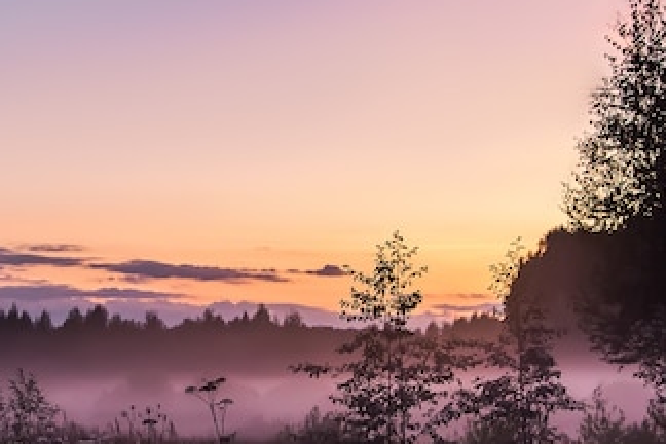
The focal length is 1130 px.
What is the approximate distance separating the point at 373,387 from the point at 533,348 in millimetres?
3440

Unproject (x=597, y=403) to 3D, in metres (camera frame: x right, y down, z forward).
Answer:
(5.99, 4.15, 26.00)

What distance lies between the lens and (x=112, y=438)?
67.0ft

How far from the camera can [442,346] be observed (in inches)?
800

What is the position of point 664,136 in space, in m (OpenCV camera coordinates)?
(6.70, -1.71, 23.45)

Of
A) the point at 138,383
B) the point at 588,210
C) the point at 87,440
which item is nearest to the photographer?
the point at 87,440

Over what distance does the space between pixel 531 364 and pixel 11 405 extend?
1015 centimetres

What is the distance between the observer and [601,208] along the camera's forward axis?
78.2ft

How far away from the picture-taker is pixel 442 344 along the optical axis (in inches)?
802

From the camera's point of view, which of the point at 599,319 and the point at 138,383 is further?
the point at 138,383

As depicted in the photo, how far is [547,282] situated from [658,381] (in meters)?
7.27

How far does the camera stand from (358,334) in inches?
792

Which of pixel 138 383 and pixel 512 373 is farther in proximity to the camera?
pixel 138 383

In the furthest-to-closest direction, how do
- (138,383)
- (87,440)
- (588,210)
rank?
(138,383) > (588,210) > (87,440)

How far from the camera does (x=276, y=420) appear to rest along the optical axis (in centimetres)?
4018

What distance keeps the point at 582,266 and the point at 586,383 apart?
1752 cm

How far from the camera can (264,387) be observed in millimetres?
51874

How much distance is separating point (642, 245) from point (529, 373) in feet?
12.6

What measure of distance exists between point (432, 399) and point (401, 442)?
941 mm

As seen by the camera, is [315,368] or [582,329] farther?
[582,329]

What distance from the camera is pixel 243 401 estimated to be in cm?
4847

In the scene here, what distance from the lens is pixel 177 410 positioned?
4687 centimetres

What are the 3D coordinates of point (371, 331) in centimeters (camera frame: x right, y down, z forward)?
(67, 196, 2012)
